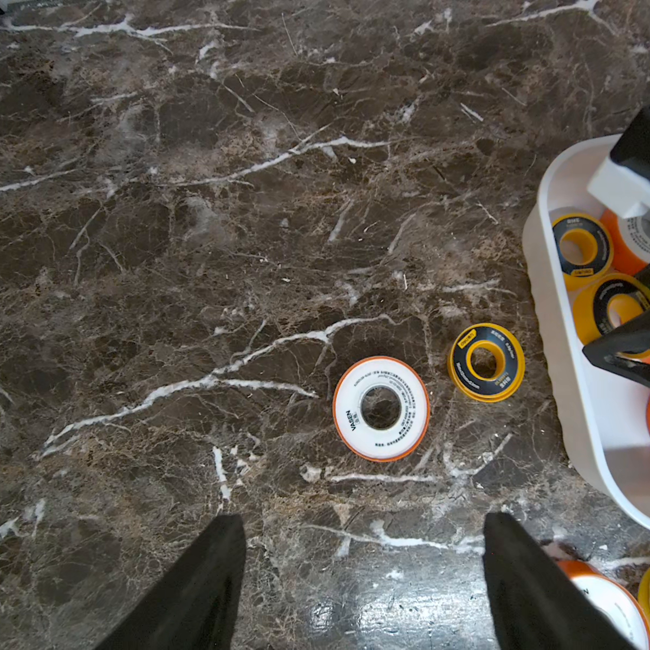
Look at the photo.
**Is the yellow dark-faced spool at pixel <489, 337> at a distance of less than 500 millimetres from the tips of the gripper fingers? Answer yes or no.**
Yes

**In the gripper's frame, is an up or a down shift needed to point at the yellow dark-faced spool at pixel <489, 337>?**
Down

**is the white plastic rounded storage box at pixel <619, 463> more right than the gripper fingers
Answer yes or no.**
Yes

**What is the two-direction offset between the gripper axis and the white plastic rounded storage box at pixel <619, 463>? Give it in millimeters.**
Right by 194 millimetres / down by 122 millimetres

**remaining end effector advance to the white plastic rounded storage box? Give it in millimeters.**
137 millimetres

